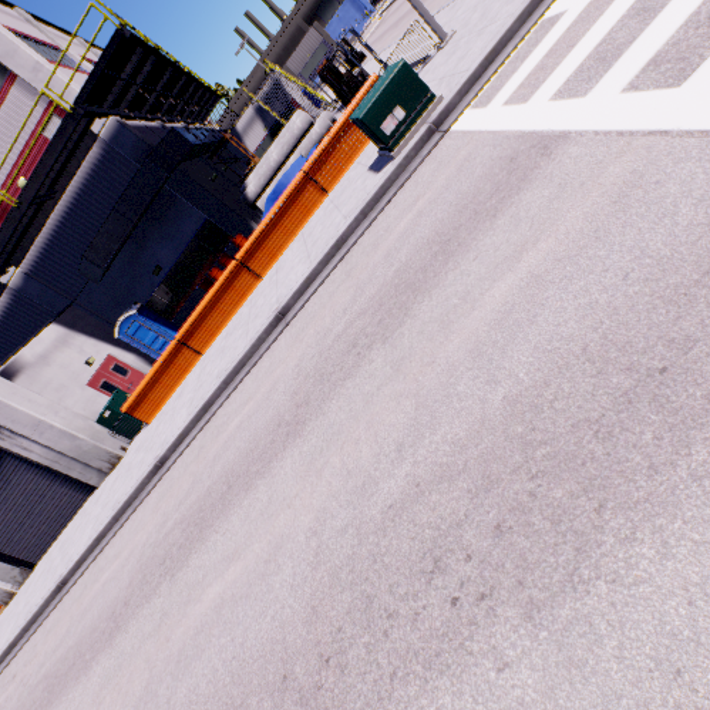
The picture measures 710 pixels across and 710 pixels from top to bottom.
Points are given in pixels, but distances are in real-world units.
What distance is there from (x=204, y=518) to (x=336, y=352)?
3.49m

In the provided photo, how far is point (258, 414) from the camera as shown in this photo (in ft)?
26.8

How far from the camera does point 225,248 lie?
21.7 meters

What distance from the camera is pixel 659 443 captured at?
252 cm

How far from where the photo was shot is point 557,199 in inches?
182

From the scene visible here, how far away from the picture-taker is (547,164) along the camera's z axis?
518 centimetres

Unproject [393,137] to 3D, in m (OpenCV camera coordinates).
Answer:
(0.80, -4.54, 9.52)

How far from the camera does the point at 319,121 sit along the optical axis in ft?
75.5

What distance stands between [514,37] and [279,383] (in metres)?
7.81

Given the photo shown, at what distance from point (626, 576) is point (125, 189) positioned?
69.1 feet

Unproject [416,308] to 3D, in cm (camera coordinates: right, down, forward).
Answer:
(77, -59, 571)

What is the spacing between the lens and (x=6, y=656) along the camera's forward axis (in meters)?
13.5

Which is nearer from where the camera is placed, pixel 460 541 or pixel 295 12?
pixel 460 541

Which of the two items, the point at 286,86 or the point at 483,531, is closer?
the point at 483,531

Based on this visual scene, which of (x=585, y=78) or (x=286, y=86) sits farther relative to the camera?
(x=286, y=86)

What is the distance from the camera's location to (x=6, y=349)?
22028 millimetres

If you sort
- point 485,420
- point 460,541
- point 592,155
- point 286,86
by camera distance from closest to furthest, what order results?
point 460,541, point 485,420, point 592,155, point 286,86

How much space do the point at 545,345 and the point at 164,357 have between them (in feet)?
44.9

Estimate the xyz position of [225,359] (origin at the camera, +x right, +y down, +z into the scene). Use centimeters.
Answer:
(-336, 11, 1186)

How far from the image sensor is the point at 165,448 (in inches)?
445

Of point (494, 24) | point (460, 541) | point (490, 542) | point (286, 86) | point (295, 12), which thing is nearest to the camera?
point (490, 542)

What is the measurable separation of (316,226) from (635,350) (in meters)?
10.3

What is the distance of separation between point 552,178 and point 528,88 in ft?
9.44
